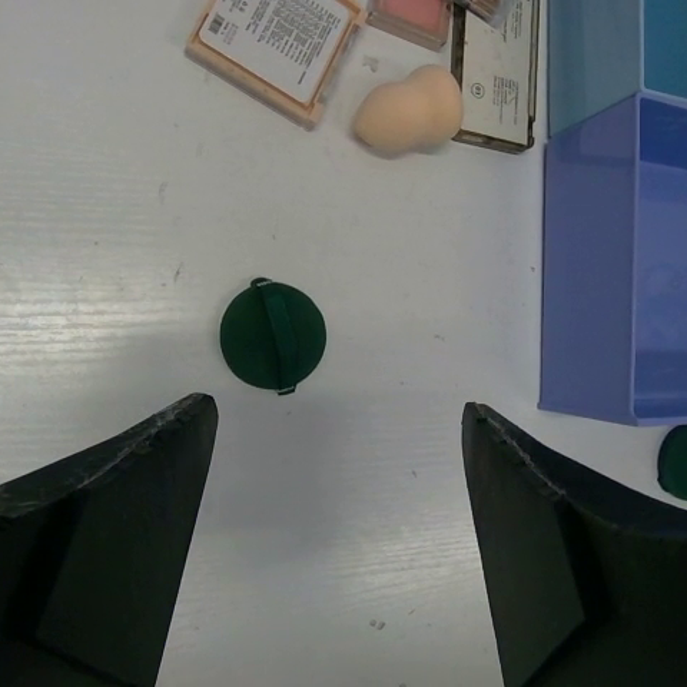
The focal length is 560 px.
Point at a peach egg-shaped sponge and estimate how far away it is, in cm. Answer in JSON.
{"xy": [412, 113], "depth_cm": 27.6}
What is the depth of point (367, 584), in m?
0.301
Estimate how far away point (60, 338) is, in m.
0.248
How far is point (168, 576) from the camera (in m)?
0.117
